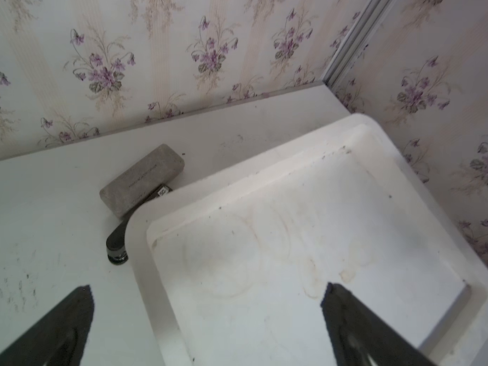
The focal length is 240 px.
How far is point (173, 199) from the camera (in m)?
0.18
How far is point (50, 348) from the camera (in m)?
0.07
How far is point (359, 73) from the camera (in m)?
0.71
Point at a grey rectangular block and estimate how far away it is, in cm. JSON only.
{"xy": [160, 166], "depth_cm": 47.3}
